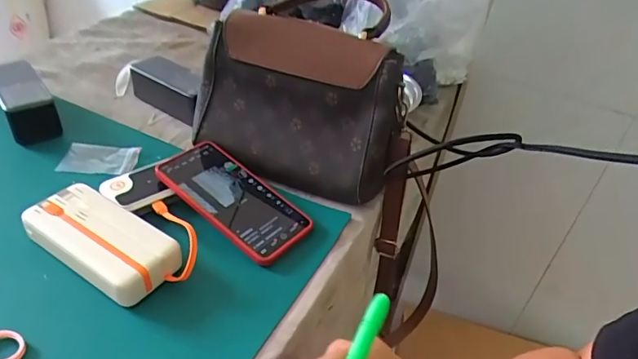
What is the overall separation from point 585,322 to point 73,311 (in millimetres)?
821

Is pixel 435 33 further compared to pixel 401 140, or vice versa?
pixel 435 33

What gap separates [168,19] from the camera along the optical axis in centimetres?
83.5

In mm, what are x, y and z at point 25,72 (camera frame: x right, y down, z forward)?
(-368, -134, 595)

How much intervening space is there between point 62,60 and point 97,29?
96mm

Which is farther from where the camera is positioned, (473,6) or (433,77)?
(433,77)

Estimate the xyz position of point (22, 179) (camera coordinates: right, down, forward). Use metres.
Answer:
(-0.323, 0.000, 0.517)

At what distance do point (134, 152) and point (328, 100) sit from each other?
24.2 centimetres

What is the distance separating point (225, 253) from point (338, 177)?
0.461 ft

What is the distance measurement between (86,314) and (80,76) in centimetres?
45.2

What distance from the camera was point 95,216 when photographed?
43.7 centimetres

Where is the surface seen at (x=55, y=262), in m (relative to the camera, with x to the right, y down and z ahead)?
(-0.236, 0.074, 0.425)

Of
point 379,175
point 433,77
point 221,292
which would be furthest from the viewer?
point 433,77

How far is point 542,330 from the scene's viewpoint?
965 millimetres

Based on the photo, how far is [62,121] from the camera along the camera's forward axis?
0.605 metres

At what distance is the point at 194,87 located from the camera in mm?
581

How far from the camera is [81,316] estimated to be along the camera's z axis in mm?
386

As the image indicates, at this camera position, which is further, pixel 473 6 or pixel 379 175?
pixel 473 6

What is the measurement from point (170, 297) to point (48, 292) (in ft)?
0.333

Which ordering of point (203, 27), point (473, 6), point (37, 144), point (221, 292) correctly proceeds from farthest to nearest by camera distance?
1. point (203, 27)
2. point (473, 6)
3. point (37, 144)
4. point (221, 292)

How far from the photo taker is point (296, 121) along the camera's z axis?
0.519 metres

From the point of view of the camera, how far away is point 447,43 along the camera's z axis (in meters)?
0.689

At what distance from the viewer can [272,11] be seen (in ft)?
1.655
